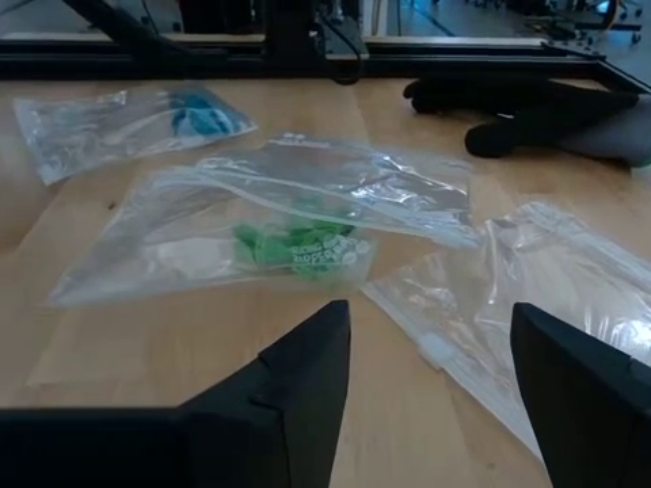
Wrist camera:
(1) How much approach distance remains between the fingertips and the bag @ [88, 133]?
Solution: 0.258 m.
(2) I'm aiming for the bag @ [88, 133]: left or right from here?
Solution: Left.
